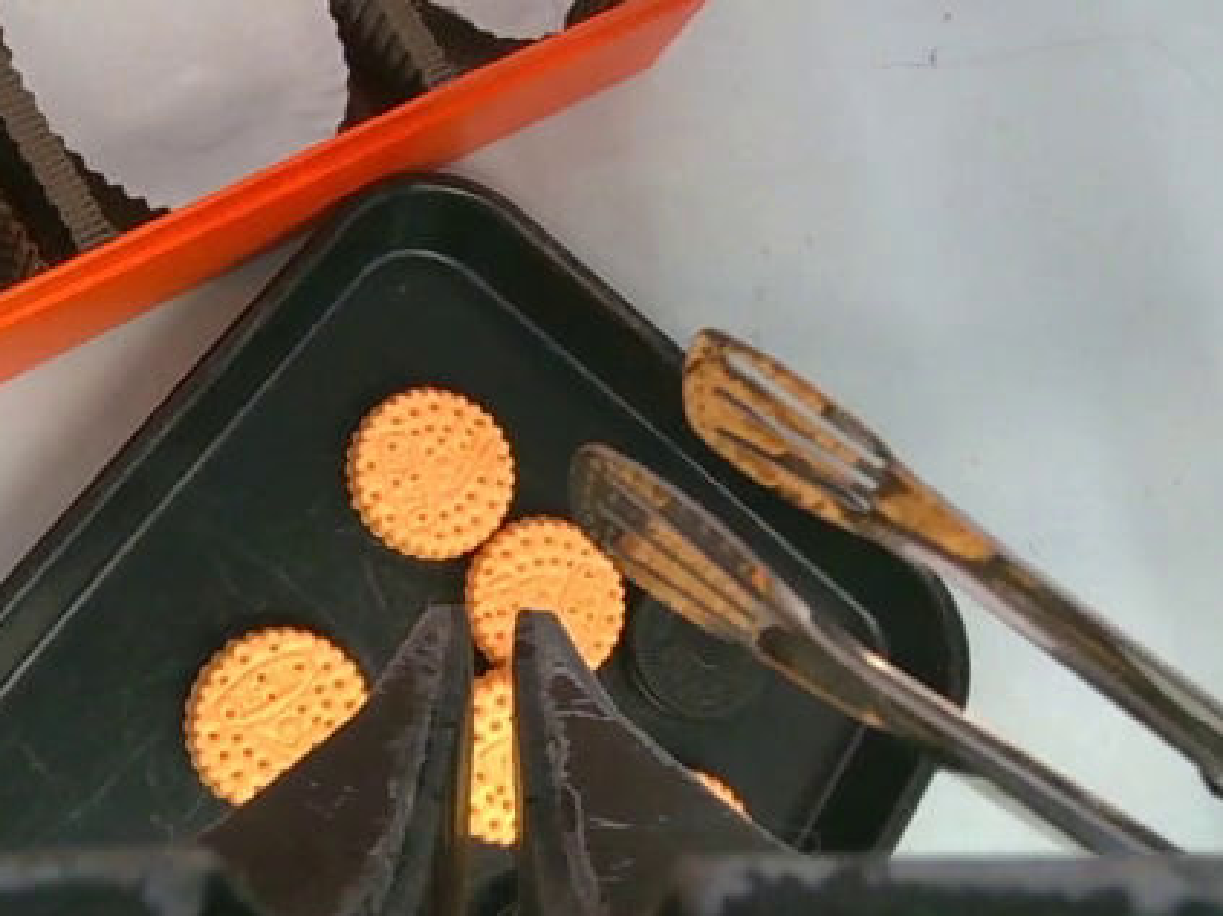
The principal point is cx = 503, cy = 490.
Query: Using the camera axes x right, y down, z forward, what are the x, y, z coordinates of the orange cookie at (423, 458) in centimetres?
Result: (-2.3, -0.9, 35.2)
